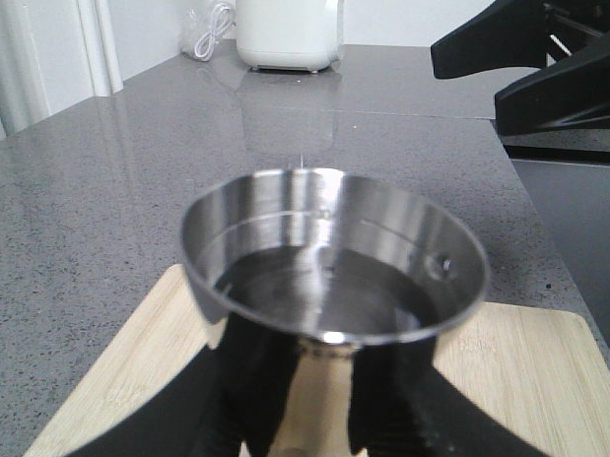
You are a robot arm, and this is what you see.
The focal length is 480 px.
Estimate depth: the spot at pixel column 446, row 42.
Its depth is about 27.7 cm.
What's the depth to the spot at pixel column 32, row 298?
Roughly 34.8 cm.
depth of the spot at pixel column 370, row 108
I'd estimate 76.1 cm.
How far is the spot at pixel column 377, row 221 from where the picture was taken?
Close to 9.6 cm.
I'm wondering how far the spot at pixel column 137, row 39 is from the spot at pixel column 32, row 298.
Close to 71.3 cm.
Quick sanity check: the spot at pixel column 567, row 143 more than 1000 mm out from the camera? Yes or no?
no
